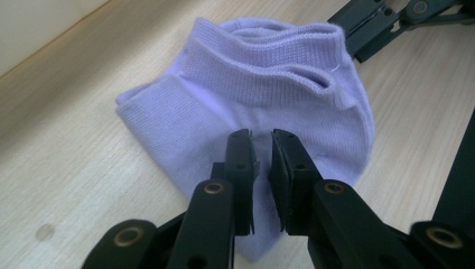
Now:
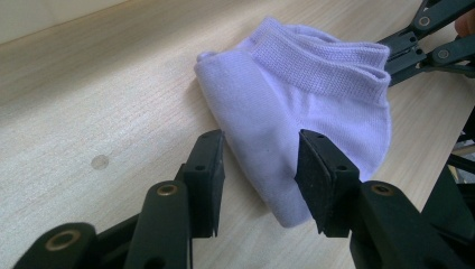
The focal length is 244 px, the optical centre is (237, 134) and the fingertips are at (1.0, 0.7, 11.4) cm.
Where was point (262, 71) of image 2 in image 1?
[200, 91]
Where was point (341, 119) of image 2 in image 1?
[303, 125]
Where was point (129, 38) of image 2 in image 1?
[53, 89]
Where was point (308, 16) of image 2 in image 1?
[255, 3]
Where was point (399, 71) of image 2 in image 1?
[369, 41]
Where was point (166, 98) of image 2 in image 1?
[106, 143]
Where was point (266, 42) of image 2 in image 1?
[193, 56]
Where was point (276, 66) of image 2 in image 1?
[212, 83]
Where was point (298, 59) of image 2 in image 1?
[230, 73]
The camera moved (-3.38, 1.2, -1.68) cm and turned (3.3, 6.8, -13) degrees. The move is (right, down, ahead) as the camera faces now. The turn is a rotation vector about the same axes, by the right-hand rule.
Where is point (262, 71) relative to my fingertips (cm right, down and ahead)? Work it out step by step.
Same point in image 1: (200, 91)
Lens distortion: small
With the camera's turn undone = (200, 91) rotated by (-3.3, -6.8, 13) degrees = (180, 94)
Parallax in x = 180 - 262 = -82 px
Pixels from centre = 180 - 237 = -57 px
Depth = (focal length * move right - pixels from centre * move ahead) / parallax = (244 * (-3.38) - (-57) * (-1.68)) / (-82) = (-824.72 - 95.76) / (-82) = -920.48 / (-82) = 11.2 cm
Right of the camera = (x - centre x) * depth / focal length = (262 - 237) * 11.2 / 244 = 1.1 cm
Down from the camera = (y - centre y) * depth / focal length = (71 - 134) * 11.2 / 244 = -2.9 cm
Offset = (right, down, depth) - fingertips = (1.1, -2.9, 11.2) - (1.0, 0.7, 11.4) = (0.1, -3.6, -0.2) cm
Between the fingers? no
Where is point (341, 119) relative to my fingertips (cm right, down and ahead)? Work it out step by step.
Same point in image 1: (303, 125)
Lens distortion: small
With the camera's turn undone = (303, 125) rotated by (-3.3, -6.8, 13) degrees = (272, 151)
Parallax in x = 272 - 341 = -69 px
Pixels from centre = 272 - 237 = 35 px
Depth = (focal length * move right - pixels from centre * move ahead) / parallax = (244 * (-3.38) - 35 * (-1.68)) / (-69) = (-824.72 - (-58.8)) / (-69) = -765.92 / (-69) = 11.1 cm
Right of the camera = (x - centre x) * depth / focal length = (341 - 237) * 11.1 / 244 = 4.7 cm
Down from the camera = (y - centre y) * depth / focal length = (119 - 134) * 11.1 / 244 = -0.7 cm
Offset = (right, down, depth) - fingertips = (4.7, -0.7, 11.1) - (1.0, 0.7, 11.4) = (3.7, -1.4, -0.3) cm
Between the fingers? maybe
